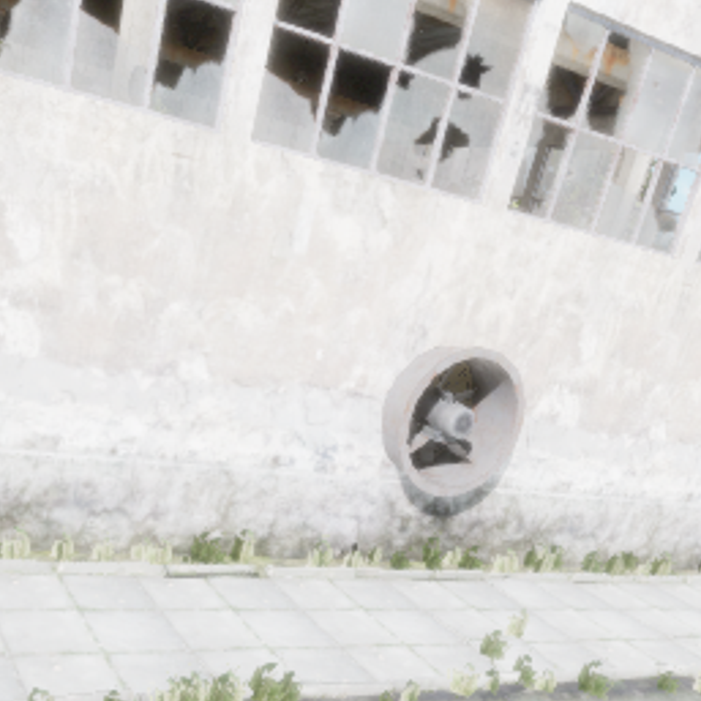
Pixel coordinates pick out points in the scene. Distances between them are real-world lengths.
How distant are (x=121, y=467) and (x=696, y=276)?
1010 cm

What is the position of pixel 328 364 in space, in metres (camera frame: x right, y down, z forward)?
(-0.36, 0.28, 12.45)

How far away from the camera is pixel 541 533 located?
1549 cm

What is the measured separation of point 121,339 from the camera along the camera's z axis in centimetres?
1077

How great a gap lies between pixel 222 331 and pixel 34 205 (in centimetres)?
278

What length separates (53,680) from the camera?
7.67 metres

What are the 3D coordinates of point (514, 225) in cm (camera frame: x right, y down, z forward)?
(222, -160, 1361)

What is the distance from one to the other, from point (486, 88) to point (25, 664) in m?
23.5

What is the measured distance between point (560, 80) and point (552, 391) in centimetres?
1316

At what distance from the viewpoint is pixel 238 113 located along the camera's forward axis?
36.3ft

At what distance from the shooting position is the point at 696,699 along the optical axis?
11.4 meters

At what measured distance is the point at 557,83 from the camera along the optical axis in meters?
25.6

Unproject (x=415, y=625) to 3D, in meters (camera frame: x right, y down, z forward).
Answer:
(0.87, 3.71, 11.42)

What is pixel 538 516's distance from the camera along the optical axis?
15356 millimetres

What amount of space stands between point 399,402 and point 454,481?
1687 millimetres

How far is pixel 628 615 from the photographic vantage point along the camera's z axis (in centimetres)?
1413

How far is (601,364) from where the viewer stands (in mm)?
15223

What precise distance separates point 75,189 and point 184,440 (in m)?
3.37

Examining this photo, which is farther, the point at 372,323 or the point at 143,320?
the point at 372,323
